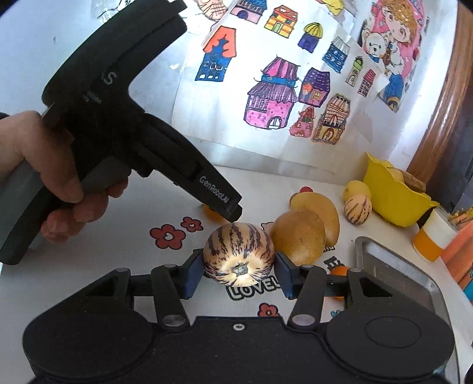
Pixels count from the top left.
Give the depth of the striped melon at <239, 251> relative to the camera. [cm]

11.7cm

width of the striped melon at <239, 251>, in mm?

41mm

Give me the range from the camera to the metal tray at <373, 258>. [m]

0.277m

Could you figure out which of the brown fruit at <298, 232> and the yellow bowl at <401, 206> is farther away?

the yellow bowl

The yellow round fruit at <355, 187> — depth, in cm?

38.0cm

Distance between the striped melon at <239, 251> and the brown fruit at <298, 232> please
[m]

0.091m

